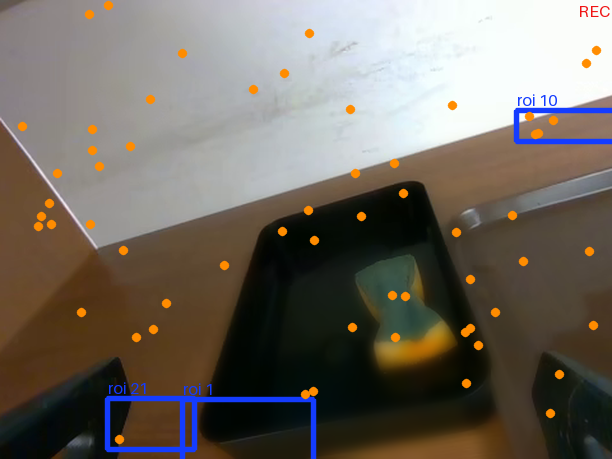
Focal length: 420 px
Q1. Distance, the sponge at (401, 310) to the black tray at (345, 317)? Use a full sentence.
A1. distance from the sponge at (401, 310) to the black tray at (345, 317) is roughly 7.3 cm

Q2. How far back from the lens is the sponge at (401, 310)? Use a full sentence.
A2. The camera is separated from the sponge at (401, 310) by 29.7 cm.

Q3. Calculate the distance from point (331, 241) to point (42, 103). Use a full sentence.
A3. Taking depth into account, point (331, 241) and point (42, 103) are 47.9 cm apart.

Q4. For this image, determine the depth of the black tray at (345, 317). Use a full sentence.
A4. In camera coordinates, the black tray at (345, 317) has a depth of 35.9 cm.

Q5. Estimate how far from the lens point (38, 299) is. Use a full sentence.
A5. From the lens, point (38, 299) is about 61.2 cm away.

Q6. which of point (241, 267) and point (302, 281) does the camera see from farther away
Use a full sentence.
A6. In this photo, of point (241, 267) and point (302, 281), the more distant one is point (241, 267).

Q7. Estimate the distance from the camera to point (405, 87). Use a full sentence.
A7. From the viewpoint of this photo, point (405, 87) is 55.2 cm away.

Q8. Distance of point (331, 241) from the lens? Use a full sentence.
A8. The image puts point (331, 241) at a depth of 46.4 cm.

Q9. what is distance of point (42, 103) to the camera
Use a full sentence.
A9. From the lens, point (42, 103) is about 62.0 cm away.

